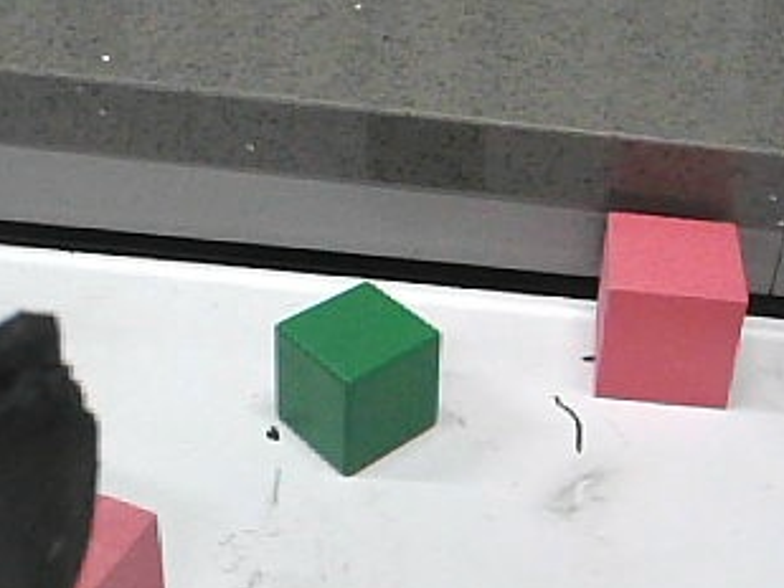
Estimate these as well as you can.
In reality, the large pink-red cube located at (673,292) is 5.9 cm wide.
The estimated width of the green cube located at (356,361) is 7.1 cm.
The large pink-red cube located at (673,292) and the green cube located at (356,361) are 13.4 cm apart.
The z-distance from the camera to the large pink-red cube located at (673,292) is 51.9 cm.
